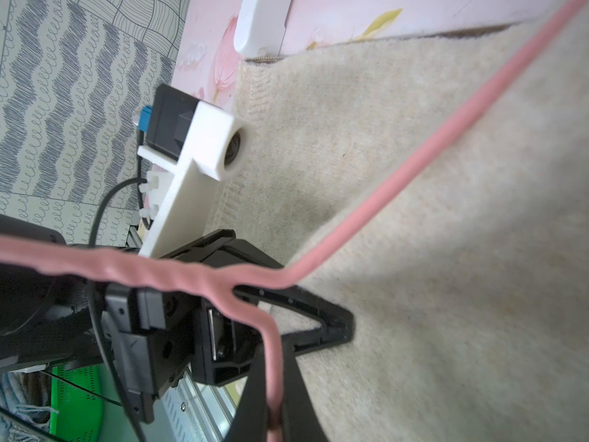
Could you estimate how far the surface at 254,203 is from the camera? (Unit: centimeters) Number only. 24.1
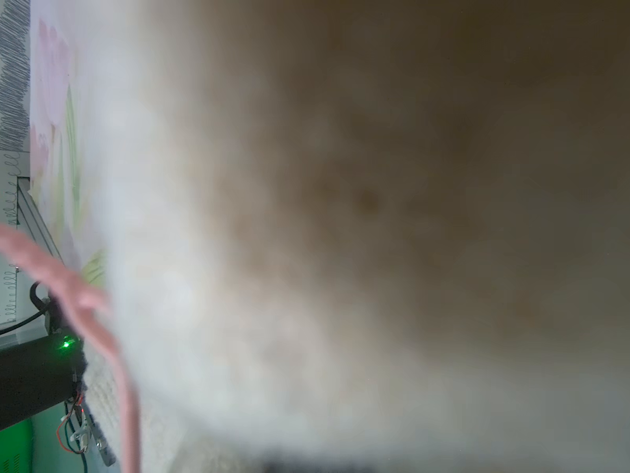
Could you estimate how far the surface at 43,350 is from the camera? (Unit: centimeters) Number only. 25.3
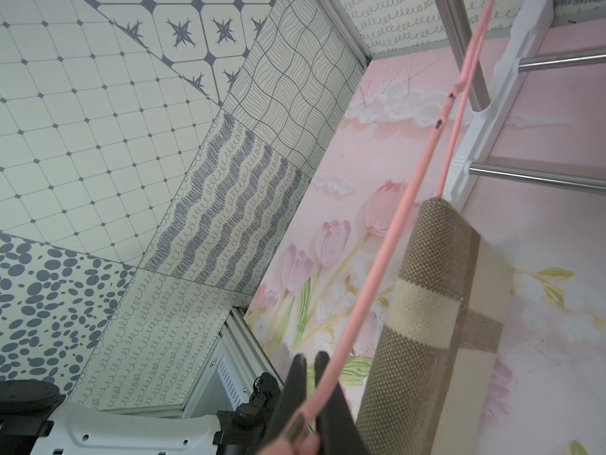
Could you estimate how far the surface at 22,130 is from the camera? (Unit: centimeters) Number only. 38.3
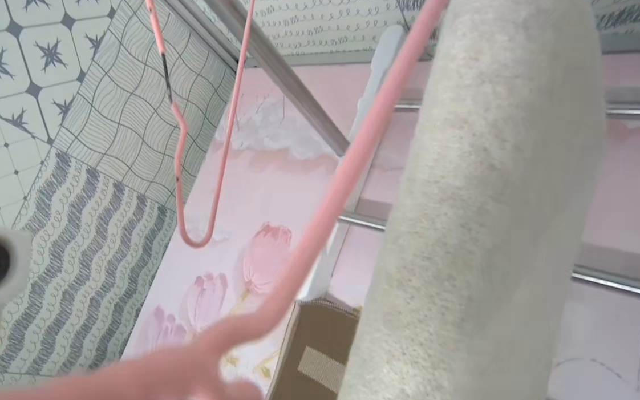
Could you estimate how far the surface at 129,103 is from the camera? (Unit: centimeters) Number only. 66.3
